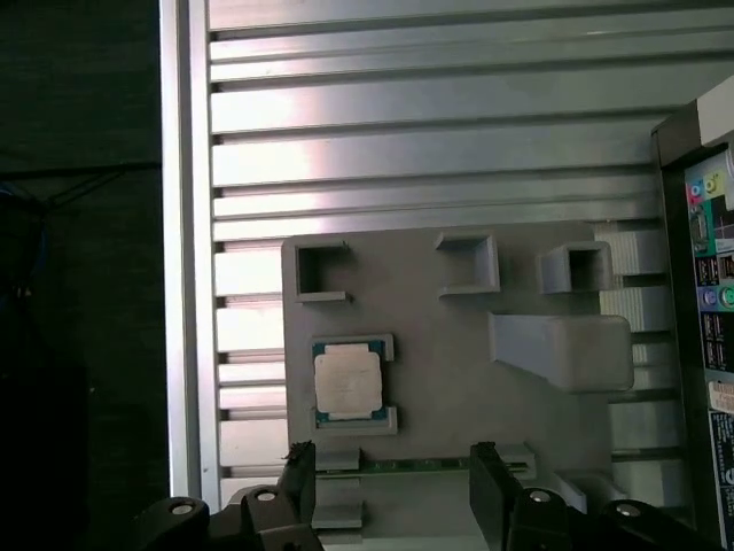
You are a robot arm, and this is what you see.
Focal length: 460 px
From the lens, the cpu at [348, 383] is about 29.6 centimetres away.
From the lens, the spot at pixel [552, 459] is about 30.5 centimetres away.
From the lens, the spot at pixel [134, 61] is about 122.2 centimetres away.
